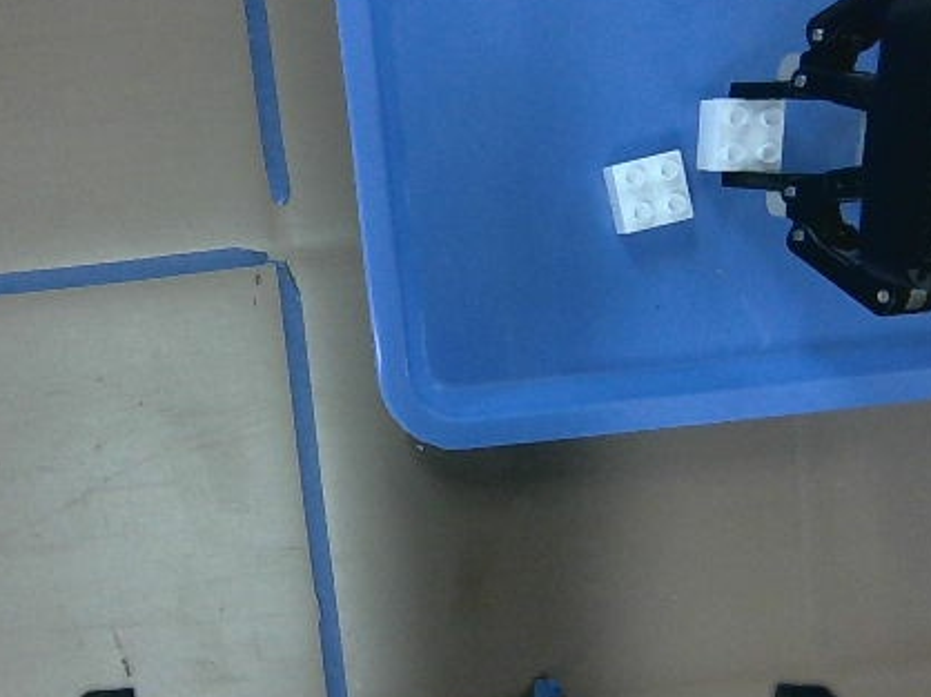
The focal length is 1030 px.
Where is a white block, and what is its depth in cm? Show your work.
Pixel: (649, 190)
Edges: (612, 201), (687, 182)
Apparent span = √((687 - 612)² + (201 - 182)²) = 77 px
Actual span ≈ 3.6 cm
Depth = focal length × actual span / apparent span = 1030 × 3.6 / 77 = 48.2 cm
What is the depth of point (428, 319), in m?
0.50
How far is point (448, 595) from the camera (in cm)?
51.0
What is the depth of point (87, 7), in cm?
48.7
